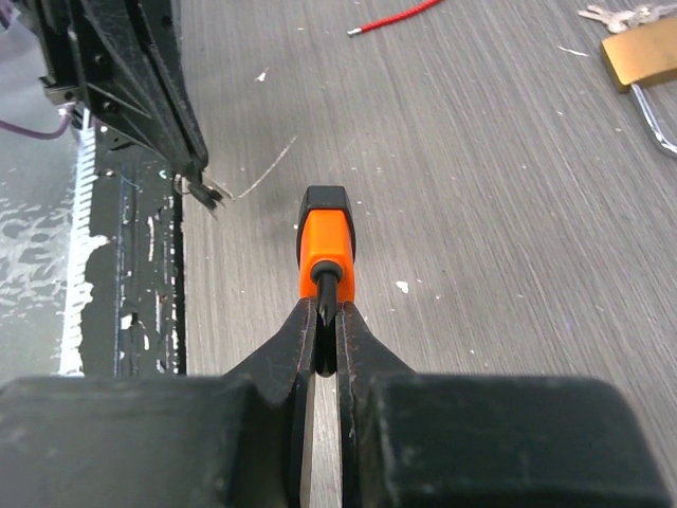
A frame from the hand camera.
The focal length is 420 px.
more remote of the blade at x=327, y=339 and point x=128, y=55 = Point x=128, y=55.
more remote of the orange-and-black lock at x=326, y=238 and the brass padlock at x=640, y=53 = The brass padlock.
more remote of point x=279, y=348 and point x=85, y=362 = Point x=85, y=362.
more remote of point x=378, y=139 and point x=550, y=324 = Point x=378, y=139.
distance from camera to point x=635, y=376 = 0.251 m.
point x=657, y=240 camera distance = 0.272 m.
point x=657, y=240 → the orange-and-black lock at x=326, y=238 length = 0.252 m.
